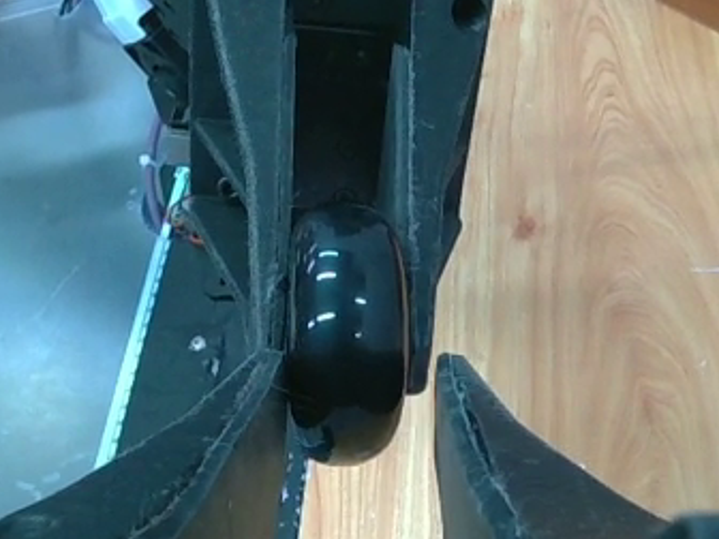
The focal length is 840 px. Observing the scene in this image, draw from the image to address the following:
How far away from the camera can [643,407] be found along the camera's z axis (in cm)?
38.8

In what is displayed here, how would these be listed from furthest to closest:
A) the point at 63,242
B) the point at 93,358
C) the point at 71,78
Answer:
the point at 71,78
the point at 63,242
the point at 93,358

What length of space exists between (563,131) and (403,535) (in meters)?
0.257

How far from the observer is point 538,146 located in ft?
1.641

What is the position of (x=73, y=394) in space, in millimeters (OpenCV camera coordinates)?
(-172, 76, 510)

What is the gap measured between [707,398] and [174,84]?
0.996ft

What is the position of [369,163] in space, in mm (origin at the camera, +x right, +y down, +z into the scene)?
(3, -28, 219)

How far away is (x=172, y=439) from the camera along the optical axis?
0.102 metres

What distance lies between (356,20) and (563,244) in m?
0.282

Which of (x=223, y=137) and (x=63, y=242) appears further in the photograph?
(x=63, y=242)

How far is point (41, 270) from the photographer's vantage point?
584 mm

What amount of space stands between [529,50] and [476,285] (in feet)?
0.608

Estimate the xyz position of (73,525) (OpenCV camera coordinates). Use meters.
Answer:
(-0.025, 0.023, 0.074)

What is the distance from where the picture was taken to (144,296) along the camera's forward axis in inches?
21.12

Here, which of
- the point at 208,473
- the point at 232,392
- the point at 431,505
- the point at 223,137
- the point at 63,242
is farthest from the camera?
the point at 63,242

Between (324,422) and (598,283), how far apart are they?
1.056 ft

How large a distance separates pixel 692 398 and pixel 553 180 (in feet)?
0.512

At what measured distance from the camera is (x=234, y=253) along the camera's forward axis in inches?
7.84

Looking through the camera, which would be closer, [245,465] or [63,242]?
[245,465]

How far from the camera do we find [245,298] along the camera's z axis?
0.616ft

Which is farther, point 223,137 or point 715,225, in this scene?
point 715,225

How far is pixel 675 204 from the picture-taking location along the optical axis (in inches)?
17.49

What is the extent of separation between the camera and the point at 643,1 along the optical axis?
21.18 inches
